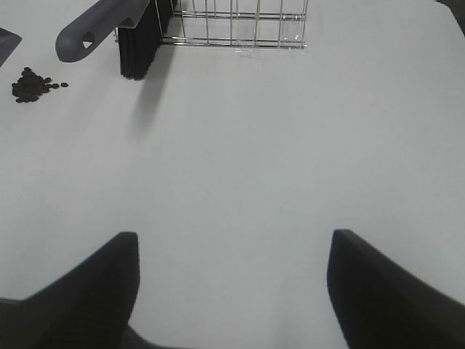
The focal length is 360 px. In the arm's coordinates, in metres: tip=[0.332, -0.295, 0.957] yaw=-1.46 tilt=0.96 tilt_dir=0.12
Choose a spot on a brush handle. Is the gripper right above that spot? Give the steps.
Brush handle: pixel (97, 22)
Going straight down, the gripper lands: below the picture
Gap right in the picture ~ -0.136 m
Gap up in the picture ~ 0.292 m
Picture right, in the arm's axes = (cos(yaw), sin(yaw)) = (cos(-1.46), sin(-1.46)) = (0.111, -0.994)
Picture up, in the arm's axes = (-sin(yaw), cos(yaw)) = (0.994, 0.111)
Move = gap right * picture right + gap up * picture up = -0.136 * (0.111, -0.994) + 0.292 * (0.994, 0.111) = (0.275, 0.168) m
New position = tip + move = (0.332, -0.295) + (0.275, 0.168) = (0.607, -0.127) m
Distance to move = sqrt(0.275**2 + 0.168**2) = 0.322 m
Lined up (within 0.02 m)? 0.322 >= 0.02, so no
